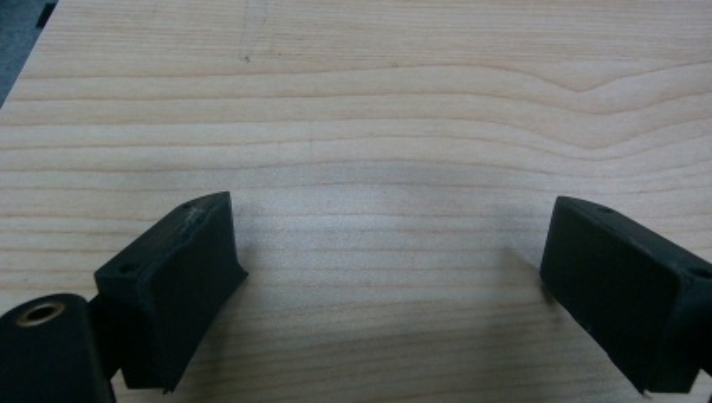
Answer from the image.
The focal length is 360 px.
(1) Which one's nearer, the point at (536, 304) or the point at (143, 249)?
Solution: the point at (143, 249)
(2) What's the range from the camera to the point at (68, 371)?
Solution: roughly 4.8 centimetres
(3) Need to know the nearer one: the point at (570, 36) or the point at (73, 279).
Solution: the point at (73, 279)
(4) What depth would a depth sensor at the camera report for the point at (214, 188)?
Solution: roughly 10.9 centimetres
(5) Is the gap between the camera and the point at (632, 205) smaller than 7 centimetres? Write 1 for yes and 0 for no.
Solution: 0
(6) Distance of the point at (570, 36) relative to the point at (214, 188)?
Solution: roughly 14.3 centimetres
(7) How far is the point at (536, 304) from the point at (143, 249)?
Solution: roughly 9.2 centimetres
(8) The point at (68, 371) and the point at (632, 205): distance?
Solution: roughly 13.7 centimetres
